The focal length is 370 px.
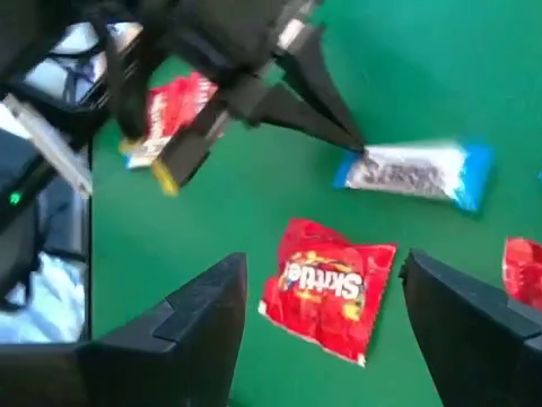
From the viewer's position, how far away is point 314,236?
0.782ft

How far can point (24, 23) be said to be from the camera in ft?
0.482

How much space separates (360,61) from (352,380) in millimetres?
215

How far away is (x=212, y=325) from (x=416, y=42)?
0.242m

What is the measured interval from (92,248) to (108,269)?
56mm

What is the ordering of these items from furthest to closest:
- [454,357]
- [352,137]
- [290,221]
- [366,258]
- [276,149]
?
[276,149], [290,221], [352,137], [366,258], [454,357]

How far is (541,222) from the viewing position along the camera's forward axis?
0.542ft

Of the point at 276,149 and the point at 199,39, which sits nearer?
the point at 199,39

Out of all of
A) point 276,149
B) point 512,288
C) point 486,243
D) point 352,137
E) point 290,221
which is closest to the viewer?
point 512,288

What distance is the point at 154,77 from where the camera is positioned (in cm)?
47.0

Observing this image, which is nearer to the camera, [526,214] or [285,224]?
[526,214]

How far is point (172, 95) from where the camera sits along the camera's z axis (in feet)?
1.315

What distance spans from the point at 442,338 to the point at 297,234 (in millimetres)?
172

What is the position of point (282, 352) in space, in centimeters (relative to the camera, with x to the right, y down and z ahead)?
(0.8, 9.4, 23.2)

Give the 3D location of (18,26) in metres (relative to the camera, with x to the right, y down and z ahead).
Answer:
(-0.097, -0.068, 0.147)

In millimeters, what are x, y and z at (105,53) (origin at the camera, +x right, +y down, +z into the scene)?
(-90, -82, 206)

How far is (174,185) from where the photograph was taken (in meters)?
0.206

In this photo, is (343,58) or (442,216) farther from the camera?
(343,58)

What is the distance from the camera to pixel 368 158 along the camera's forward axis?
0.230 meters

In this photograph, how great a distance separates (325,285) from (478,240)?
8.8cm

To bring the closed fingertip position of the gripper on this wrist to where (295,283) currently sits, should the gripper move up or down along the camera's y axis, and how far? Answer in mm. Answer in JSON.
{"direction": "down", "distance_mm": 32}

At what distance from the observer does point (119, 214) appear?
0.417m

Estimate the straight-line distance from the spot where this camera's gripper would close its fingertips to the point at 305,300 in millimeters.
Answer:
125

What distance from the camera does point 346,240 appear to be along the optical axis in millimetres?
227

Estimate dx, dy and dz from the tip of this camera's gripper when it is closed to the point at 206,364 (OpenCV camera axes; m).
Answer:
(-0.030, 0.012, -0.037)

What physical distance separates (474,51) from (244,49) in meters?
0.140

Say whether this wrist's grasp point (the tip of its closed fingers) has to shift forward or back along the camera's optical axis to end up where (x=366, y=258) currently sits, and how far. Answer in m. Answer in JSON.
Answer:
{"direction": "forward", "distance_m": 0.103}
